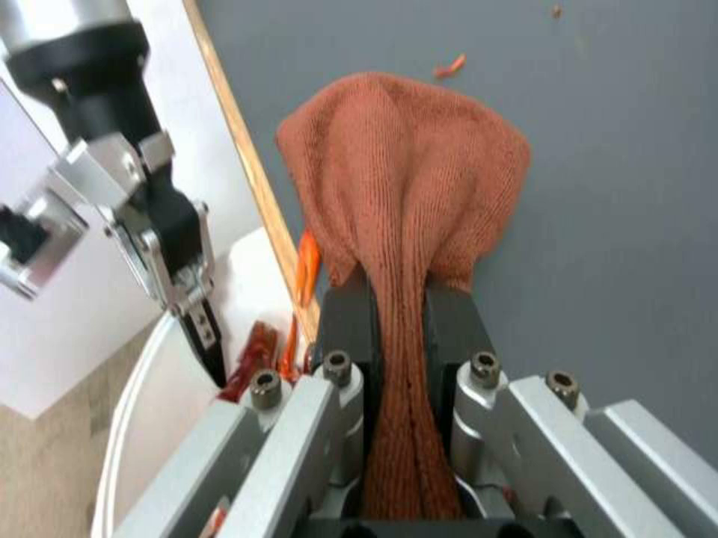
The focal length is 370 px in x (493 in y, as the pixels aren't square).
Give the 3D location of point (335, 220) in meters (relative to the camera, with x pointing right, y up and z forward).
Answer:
(-0.010, 0.015, 0.140)

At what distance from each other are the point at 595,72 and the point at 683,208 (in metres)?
0.088

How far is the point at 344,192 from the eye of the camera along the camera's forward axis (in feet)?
0.462

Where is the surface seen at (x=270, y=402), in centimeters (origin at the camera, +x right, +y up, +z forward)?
(-2.0, -2.2, 8.3)

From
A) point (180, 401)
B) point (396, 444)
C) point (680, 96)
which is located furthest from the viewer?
point (180, 401)

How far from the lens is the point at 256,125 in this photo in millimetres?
235

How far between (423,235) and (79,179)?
0.210 meters

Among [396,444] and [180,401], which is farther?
[180,401]

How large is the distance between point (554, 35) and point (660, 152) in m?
0.097

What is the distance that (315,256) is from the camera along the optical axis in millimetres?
184

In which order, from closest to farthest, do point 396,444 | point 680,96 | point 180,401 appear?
point 396,444
point 680,96
point 180,401

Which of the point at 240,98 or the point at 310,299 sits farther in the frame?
the point at 240,98

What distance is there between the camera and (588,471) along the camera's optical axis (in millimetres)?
60

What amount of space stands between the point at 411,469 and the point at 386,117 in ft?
0.322

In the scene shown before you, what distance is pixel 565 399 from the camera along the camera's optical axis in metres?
0.081

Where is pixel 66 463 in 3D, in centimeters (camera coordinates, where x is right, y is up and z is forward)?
(-98.7, -48.0, 122.1)

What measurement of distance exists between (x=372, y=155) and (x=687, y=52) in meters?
0.233

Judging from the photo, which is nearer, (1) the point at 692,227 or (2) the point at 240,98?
(1) the point at 692,227

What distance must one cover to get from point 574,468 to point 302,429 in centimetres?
4.7

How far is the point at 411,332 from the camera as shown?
108 millimetres

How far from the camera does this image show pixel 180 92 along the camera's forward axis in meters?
0.793

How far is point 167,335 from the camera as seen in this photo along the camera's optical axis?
0.284 metres

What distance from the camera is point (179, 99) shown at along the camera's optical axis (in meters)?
0.800
